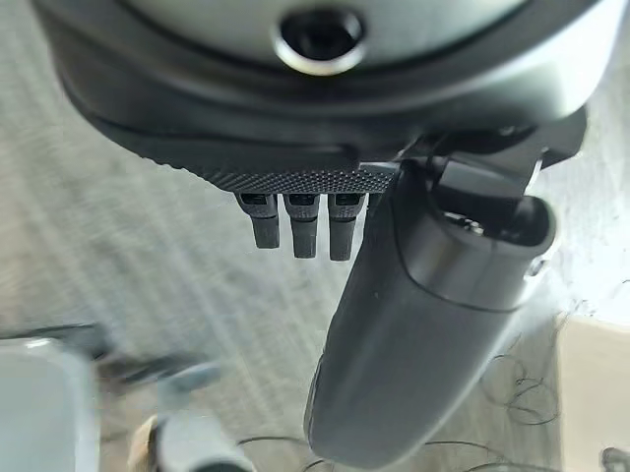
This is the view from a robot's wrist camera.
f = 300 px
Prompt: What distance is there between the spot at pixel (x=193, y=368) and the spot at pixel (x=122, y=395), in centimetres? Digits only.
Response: 13.7

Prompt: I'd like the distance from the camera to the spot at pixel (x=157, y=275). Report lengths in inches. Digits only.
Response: 24.2

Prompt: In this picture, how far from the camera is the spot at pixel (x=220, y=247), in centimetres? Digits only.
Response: 65.1

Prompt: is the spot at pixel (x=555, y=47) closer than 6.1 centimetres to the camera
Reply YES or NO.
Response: YES

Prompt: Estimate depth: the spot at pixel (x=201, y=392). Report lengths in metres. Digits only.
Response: 0.670

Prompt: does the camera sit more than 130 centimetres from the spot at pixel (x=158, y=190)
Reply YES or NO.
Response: NO

